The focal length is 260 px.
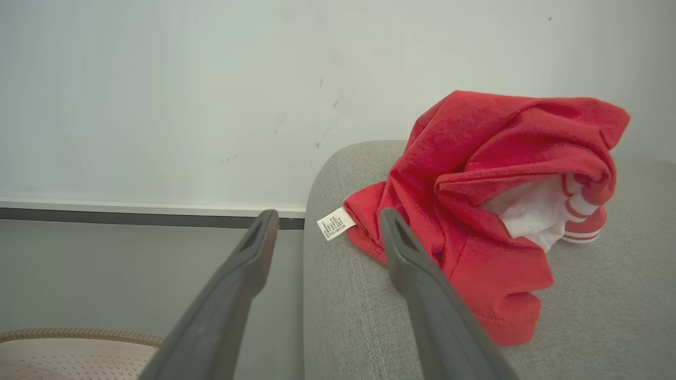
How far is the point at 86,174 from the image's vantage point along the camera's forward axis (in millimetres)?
557

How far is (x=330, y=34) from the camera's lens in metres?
0.438

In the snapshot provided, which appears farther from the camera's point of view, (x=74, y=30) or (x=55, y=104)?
(x=55, y=104)

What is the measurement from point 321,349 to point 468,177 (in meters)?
0.181

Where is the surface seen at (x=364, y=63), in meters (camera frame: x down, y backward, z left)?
(-0.267, -0.467, -0.047)

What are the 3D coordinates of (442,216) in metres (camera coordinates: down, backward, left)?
(0.005, -0.188, -0.077)

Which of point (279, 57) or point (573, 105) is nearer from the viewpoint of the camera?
point (573, 105)

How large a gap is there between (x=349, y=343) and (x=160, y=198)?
610mm

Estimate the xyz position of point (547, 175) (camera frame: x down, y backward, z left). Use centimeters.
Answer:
(-1.9, -13.6, -11.3)

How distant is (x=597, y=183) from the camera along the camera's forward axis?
132mm

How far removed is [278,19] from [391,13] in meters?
0.188

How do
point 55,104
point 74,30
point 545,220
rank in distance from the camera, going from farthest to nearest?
point 55,104 → point 74,30 → point 545,220

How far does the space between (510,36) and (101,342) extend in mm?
796

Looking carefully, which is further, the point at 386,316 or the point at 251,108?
the point at 251,108

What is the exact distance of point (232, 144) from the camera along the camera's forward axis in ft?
1.775

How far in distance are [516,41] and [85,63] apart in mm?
778

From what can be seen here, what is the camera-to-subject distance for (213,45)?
17.18 inches

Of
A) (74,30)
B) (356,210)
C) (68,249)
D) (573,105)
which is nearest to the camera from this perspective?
(573,105)

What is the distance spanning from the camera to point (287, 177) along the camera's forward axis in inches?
23.39

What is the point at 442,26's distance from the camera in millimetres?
437

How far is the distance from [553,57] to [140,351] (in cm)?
83.2

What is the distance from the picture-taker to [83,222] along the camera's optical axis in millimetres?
625

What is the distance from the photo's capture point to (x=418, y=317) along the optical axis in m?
0.073
